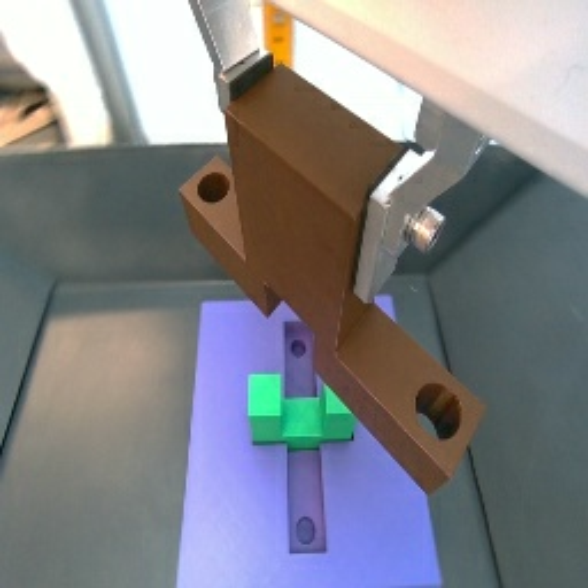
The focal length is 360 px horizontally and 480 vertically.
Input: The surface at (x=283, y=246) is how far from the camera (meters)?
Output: It's 0.149 m away.
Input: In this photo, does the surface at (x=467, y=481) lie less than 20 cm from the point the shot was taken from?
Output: no
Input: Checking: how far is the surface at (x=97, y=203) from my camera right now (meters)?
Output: Approximately 0.429 m.
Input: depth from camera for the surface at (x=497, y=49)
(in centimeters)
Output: Estimated at 6.1 cm.
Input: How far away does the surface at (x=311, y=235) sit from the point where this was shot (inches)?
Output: The surface at (x=311, y=235) sits about 5.1 in away.
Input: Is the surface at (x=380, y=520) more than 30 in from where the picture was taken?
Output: no
